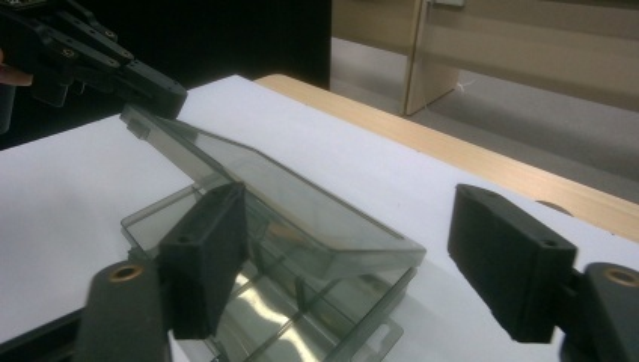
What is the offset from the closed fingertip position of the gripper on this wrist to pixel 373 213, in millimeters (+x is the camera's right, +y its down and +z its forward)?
(44, 25, 208)

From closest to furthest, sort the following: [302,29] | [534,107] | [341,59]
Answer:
[302,29] → [534,107] → [341,59]

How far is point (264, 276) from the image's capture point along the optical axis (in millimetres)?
263

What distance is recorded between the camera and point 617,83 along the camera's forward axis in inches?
45.39

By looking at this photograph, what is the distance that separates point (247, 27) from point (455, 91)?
1.448 meters

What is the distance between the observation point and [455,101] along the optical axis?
192.3cm

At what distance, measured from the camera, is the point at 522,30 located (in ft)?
4.231

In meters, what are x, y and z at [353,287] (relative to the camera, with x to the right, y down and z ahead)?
(0.026, 0.081, 0.249)

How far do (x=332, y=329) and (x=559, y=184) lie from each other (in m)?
0.331

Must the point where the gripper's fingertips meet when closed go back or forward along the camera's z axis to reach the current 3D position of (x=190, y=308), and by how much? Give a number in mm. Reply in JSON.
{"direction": "back", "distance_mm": 43}

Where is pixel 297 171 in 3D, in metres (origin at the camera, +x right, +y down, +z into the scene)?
(-0.024, -0.011, 0.379)

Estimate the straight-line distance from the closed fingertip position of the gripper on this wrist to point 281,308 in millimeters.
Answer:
160

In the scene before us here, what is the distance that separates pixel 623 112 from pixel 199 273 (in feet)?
7.976

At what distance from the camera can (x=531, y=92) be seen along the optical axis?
1.994 metres

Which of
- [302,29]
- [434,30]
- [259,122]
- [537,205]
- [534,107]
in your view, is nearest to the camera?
[537,205]

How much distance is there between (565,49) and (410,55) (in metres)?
0.637

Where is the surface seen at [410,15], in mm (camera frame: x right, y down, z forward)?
(441, -793, 1567)

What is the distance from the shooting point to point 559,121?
1712mm

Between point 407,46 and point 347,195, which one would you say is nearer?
point 347,195

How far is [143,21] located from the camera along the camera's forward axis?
0.828 metres

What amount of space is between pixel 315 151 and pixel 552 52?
51.79 inches

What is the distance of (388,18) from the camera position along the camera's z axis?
5.434 ft

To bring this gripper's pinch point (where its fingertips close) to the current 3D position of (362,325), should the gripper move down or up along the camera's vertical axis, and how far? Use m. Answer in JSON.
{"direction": "down", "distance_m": 0.077}

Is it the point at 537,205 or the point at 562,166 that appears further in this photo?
the point at 562,166

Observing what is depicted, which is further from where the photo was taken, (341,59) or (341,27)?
(341,59)

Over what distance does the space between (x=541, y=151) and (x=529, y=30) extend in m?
0.541

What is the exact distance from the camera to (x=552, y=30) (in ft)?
4.012
